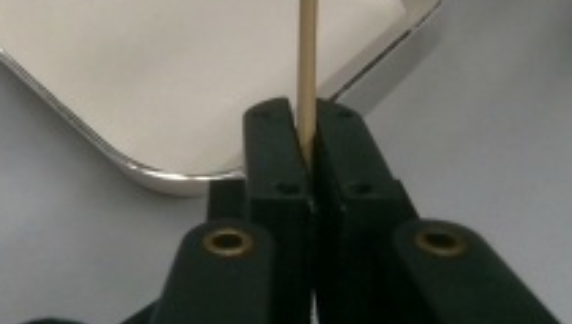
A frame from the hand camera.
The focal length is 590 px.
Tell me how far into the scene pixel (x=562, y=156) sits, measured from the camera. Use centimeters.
About 20.2 centimeters
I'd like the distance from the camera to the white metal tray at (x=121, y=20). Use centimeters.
About 19.1 centimeters
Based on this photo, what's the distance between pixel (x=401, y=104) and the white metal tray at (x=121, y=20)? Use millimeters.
About 98 millimeters
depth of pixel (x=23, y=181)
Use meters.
About 0.151 meters
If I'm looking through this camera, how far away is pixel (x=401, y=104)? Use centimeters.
About 20.0 centimeters
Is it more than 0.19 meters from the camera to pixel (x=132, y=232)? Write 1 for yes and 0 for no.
0
